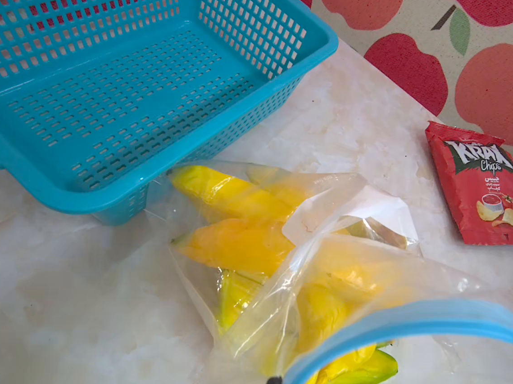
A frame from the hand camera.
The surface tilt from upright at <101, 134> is 88°.
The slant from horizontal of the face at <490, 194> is 10°.
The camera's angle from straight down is 36°.
